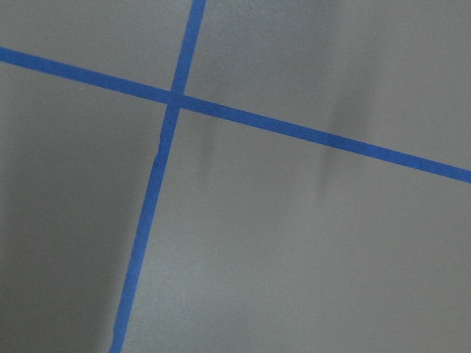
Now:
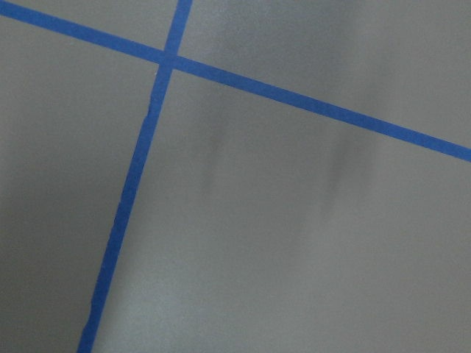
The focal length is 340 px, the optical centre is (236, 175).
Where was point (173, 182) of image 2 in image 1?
[185, 213]
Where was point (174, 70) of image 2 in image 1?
[181, 109]
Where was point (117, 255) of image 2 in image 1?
[136, 283]
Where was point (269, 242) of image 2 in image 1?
[276, 264]
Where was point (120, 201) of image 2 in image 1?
[136, 234]
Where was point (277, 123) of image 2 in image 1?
[280, 154]
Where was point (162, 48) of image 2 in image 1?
[169, 89]
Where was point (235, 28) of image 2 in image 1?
[238, 66]
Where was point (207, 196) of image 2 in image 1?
[217, 225]
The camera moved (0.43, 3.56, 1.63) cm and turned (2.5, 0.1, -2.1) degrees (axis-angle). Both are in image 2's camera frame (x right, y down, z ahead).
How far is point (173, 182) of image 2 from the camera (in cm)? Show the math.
Match in image 1: (185, 213)
Lens distortion: small
With the camera's turn undone = (185, 213) rotated by (-2.5, -0.1, 2.1) degrees = (182, 226)
Shift in y = 226 − 182 = 44 px
Pixels from centre = 226 − 175 = 51 px
Depth = (focal length × move down − pixels from centre × move ahead) ÷ shift = (340 × 3.56 − 51 × 1.63) ÷ 44 = (1210.4 − 83.13) ÷ 44 = 1127.27 ÷ 44 = 25.6 cm
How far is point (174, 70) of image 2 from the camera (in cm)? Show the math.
Match in image 1: (181, 109)
Lens distortion: small
With the camera's turn undone = (181, 109) rotated by (-2.5, -0.1, 2.1) degrees = (183, 122)
Shift in y = 122 − 70 = 52 px
Pixels from centre = 122 − 175 = -53 px
Depth = (focal length × move down − pixels from centre × move ahead) ÷ shift = (340 × 3.56 − (-53) × 1.63) ÷ 52 = (1210.4 − (-86.39)) ÷ 52 = 1296.79 ÷ 52 = 24.9 cm
